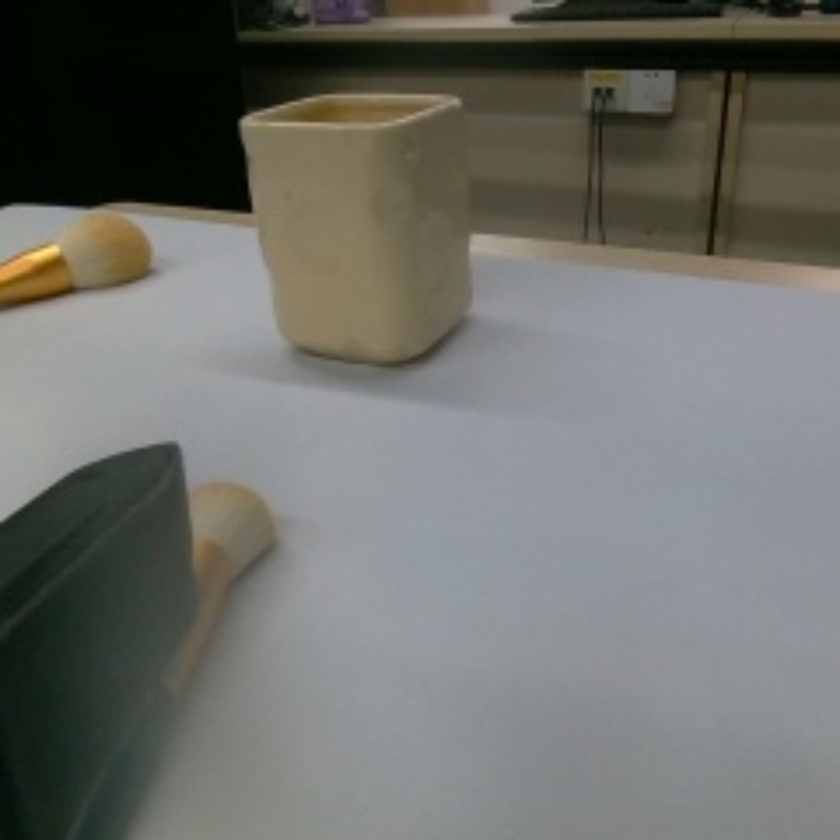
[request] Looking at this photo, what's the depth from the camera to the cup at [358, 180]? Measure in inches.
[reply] 12.1 inches from the camera.
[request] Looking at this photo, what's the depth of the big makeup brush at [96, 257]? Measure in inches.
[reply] 17.9 inches from the camera.
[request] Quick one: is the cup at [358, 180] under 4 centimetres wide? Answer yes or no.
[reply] No
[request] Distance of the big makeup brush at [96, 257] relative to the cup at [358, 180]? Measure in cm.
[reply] They're about 23.4 centimetres apart.
